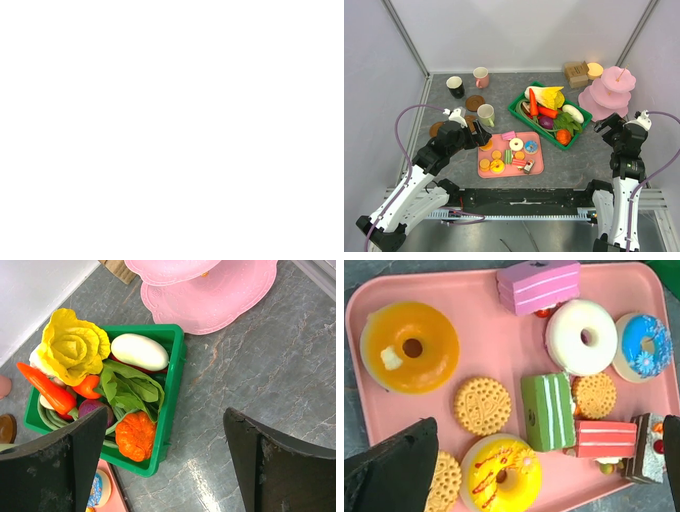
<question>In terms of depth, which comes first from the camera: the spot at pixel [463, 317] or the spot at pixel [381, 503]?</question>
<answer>the spot at pixel [381, 503]</answer>
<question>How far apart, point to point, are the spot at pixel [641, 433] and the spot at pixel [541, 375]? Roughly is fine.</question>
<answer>12cm</answer>
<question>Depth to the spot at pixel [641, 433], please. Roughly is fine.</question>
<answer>38cm</answer>
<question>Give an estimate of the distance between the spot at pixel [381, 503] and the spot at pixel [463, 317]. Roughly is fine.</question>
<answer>24cm</answer>
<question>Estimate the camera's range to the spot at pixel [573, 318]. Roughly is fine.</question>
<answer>34cm</answer>
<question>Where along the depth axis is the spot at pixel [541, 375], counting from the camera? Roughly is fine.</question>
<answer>33cm</answer>
